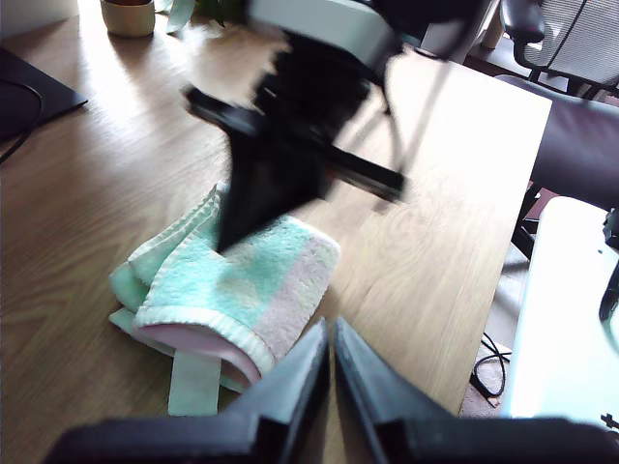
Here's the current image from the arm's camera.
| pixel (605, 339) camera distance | 35.9 cm |
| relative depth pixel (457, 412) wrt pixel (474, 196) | -16.7 cm |
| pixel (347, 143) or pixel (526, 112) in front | Pixel (347, 143) |
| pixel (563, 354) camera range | 34.4 cm |
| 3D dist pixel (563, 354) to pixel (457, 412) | 11.1 cm |
